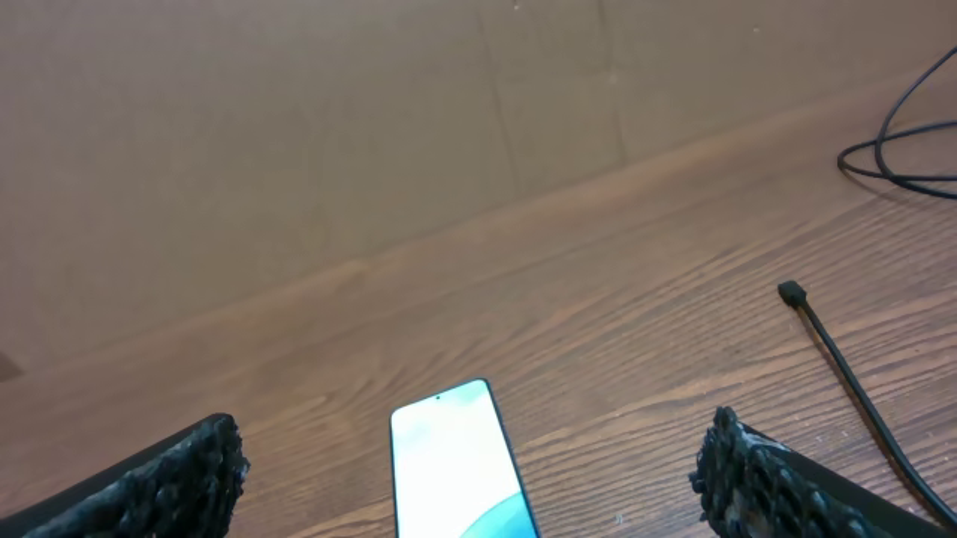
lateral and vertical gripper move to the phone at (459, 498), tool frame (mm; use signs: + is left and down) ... (+11, +163)
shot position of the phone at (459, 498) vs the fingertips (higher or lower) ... lower
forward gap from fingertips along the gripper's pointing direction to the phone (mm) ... 117
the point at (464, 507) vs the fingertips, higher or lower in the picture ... lower
